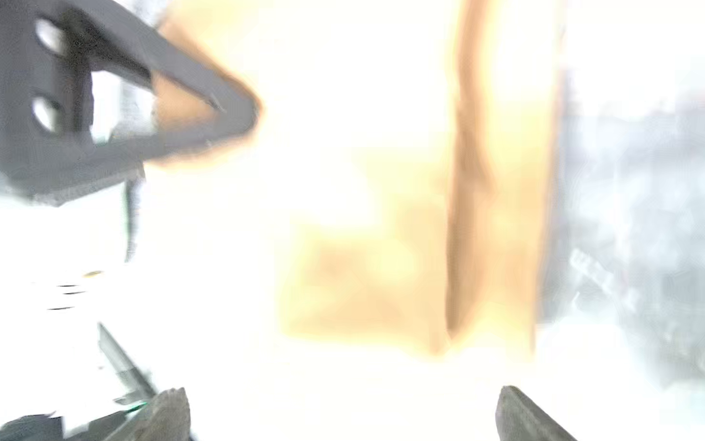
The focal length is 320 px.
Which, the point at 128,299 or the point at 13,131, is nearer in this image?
the point at 13,131

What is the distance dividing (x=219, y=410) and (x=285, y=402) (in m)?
0.111

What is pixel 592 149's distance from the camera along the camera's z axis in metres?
0.126

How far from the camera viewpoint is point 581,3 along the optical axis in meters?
0.130

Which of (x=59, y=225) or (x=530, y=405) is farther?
(x=59, y=225)

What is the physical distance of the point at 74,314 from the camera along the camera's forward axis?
0.597 m

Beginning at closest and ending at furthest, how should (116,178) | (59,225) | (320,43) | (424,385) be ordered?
(116,178) → (320,43) → (424,385) → (59,225)

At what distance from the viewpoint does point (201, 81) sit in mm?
118

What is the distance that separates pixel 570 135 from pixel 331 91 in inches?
3.80

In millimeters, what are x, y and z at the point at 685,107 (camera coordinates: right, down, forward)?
(110, -35, 111)

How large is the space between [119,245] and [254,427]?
0.343m

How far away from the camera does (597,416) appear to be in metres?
0.122

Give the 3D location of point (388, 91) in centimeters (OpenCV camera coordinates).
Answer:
(1.4, -4.7, 12.6)

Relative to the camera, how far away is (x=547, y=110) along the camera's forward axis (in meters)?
0.129

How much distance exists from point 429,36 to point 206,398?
35.7cm

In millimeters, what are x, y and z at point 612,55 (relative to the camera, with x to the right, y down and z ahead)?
(97, -58, 124)

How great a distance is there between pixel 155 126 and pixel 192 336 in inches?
11.69

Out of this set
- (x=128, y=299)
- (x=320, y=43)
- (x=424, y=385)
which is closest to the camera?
(x=320, y=43)

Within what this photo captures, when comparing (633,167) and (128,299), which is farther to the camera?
(128,299)

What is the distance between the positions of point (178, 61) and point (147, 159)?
0.035 meters

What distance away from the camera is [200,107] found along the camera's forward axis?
0.400 ft

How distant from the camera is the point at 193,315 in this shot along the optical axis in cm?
35.0

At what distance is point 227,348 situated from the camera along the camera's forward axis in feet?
0.981
